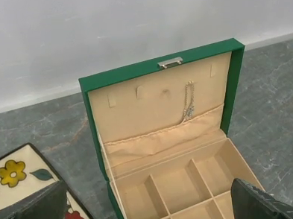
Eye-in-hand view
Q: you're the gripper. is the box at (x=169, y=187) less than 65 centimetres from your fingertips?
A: yes
